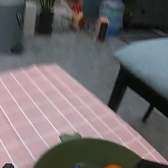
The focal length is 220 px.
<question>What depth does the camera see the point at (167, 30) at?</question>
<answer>roughly 133.8 in</answer>
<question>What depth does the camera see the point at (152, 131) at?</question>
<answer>roughly 47.0 in</answer>
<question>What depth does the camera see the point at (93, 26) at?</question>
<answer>roughly 102.4 in</answer>
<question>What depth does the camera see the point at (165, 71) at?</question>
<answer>roughly 24.0 in</answer>
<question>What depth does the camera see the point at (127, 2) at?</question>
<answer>roughly 100.5 in</answer>
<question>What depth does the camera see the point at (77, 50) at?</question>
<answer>roughly 75.7 in</answer>
